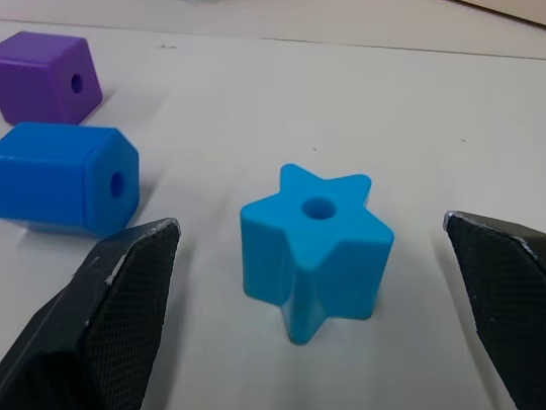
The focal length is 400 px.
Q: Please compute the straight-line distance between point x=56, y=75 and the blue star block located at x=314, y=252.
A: about 12.5cm
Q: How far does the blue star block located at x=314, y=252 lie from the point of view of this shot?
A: about 8.6cm
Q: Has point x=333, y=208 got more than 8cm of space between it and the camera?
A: yes
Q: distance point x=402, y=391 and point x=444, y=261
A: about 4.3cm
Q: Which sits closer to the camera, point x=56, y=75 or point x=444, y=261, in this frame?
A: point x=444, y=261
